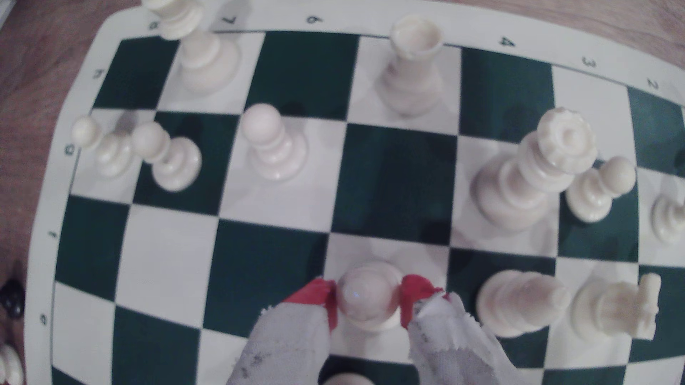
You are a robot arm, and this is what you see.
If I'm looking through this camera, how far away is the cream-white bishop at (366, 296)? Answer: ~0.109 meters.
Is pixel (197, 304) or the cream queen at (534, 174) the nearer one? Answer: The cream queen at (534, 174).
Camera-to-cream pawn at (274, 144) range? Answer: ~0.122 meters.
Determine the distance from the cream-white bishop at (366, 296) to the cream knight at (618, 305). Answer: ~0.074 meters.
